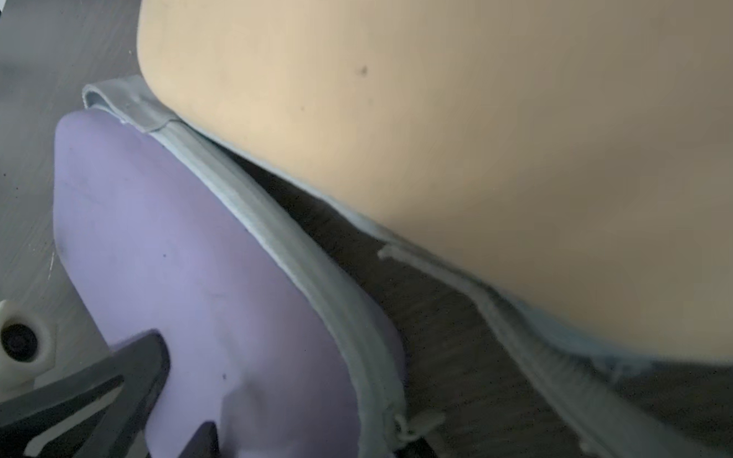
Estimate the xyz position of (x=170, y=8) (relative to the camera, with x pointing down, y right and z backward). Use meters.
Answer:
(-0.063, -0.060, -0.107)

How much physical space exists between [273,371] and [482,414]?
0.053 m

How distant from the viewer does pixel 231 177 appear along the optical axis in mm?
111

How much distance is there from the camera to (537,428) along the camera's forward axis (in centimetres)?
9.0

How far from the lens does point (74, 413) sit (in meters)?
0.111

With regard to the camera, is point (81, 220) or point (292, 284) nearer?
point (292, 284)

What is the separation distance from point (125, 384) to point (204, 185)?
0.201 feet

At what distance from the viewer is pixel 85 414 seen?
0.116m

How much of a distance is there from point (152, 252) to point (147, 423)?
0.163 feet

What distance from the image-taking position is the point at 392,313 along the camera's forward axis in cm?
11.1

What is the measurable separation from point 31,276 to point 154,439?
0.943ft

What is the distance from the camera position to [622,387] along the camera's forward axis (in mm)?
82

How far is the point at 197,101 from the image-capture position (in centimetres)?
10.2

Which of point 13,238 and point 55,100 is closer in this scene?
point 55,100

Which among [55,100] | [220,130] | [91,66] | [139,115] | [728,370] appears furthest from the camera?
[55,100]

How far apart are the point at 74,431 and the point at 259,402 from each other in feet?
0.288

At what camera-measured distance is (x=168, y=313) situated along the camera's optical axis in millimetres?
107

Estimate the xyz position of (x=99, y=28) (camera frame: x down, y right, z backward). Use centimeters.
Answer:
(-12.5, -17.9, -22.9)

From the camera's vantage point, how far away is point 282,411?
8.0cm

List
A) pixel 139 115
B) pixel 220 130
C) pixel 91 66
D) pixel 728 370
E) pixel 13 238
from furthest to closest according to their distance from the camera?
pixel 13 238 → pixel 91 66 → pixel 139 115 → pixel 220 130 → pixel 728 370

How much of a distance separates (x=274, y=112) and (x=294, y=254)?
0.033 m

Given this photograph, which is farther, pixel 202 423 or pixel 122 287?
pixel 122 287

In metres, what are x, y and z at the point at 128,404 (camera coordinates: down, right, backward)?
(0.047, -0.069, -0.100)
